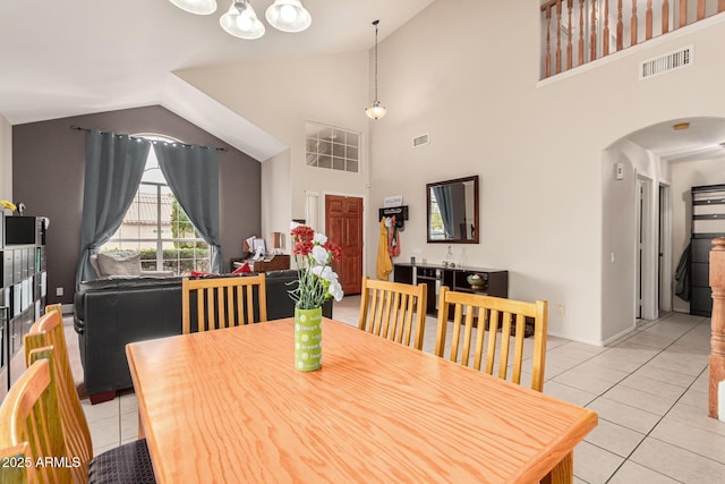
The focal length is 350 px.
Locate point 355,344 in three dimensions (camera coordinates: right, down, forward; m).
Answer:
(-0.03, 0.45, 1.55)

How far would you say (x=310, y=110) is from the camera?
6.40m

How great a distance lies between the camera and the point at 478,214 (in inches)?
196

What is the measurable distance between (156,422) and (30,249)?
4.53 metres

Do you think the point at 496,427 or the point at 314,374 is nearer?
the point at 496,427

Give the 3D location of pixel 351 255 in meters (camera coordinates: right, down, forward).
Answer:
(-0.21, 0.26, 6.83)

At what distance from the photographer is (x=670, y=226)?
5.34 meters

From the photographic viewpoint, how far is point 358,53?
22.7 ft

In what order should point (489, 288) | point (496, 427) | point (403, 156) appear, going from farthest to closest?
point (403, 156) → point (489, 288) → point (496, 427)

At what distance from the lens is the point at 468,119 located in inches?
203

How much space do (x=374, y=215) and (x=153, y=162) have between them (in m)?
4.11

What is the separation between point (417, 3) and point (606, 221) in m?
4.50

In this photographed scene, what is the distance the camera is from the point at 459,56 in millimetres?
5297

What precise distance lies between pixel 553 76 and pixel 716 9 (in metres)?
1.44

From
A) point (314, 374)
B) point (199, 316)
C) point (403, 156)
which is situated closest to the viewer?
point (314, 374)

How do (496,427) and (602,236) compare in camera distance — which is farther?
(602,236)

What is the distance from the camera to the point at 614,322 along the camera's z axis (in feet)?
13.3

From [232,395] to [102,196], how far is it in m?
6.10

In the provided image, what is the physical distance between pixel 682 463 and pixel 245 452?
91.1 inches

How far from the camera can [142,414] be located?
3.22 feet

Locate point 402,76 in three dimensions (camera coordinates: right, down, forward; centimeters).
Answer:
(72, -296, 635)

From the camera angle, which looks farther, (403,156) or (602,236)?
(403,156)

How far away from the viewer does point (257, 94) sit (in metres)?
5.82
